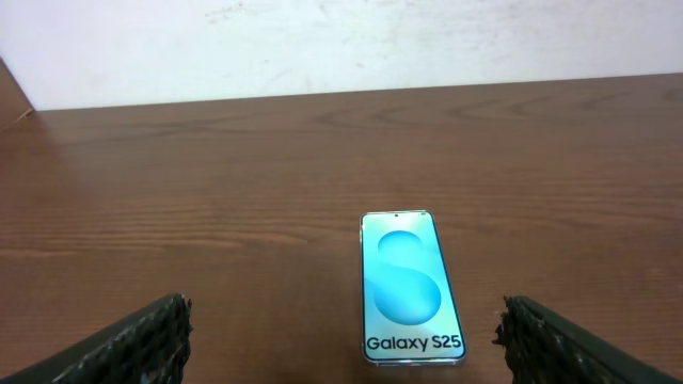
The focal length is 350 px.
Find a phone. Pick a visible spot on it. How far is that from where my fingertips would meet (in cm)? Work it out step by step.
Where the fingertips would meet: pixel (340, 315), depth ≈ 9.5 cm
Phone: pixel (411, 319), depth ≈ 24.9 cm
Ahead = object depth - fingertip depth = 24.9 - 9.5 = 15.4 cm
Right of the fingertips ≈ 5.0 cm
Down from the fingertips ≈ 5.7 cm
Straight-line distance = √(ahead² + right² + down²) = √(15.4² + 5.0² + 5.7²) = 17.2 cm
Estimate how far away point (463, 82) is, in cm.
59.6
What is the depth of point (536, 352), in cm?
8.0
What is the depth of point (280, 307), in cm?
27.4
